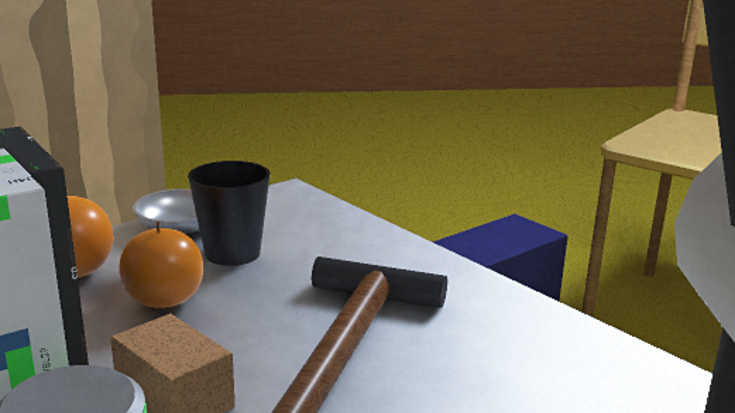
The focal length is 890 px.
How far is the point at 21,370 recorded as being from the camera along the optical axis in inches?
16.27

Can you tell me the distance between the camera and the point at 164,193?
2.918 feet

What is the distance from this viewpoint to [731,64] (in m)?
0.32

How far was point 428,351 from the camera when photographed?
662 mm

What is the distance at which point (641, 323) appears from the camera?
2200mm

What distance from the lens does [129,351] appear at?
1.865 feet

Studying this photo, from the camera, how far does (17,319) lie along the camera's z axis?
404 mm
